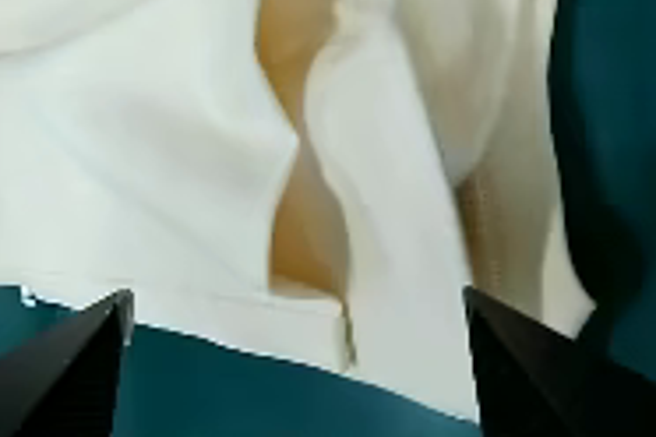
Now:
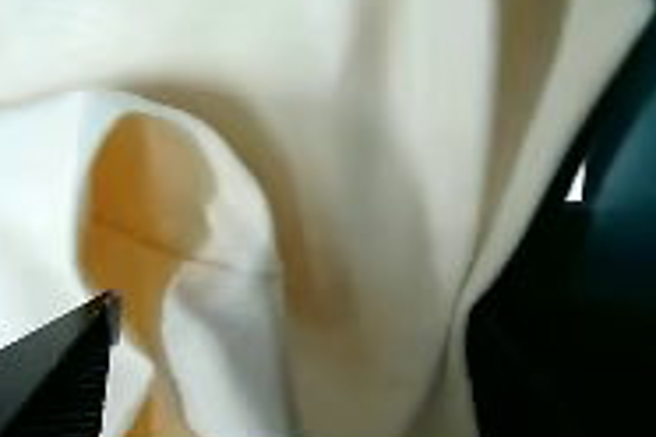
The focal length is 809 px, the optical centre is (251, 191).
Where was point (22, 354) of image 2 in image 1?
on the gripper
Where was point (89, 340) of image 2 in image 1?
on the gripper
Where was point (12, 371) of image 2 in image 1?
on the gripper
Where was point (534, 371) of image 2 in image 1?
on the gripper
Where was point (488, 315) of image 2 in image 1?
on the gripper
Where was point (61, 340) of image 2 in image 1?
on the gripper
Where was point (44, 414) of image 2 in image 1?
on the gripper
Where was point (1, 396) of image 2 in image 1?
on the gripper
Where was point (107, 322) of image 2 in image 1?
on the gripper
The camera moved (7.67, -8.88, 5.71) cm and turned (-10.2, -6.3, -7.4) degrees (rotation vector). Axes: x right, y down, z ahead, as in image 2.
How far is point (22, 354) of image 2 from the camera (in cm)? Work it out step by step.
Same point in image 1: it moves with the camera, so can't triangulate
Depth: about 13.4 cm
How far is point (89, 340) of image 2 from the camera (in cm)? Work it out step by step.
Same point in image 1: it moves with the camera, so can't triangulate
Depth: about 14.7 cm
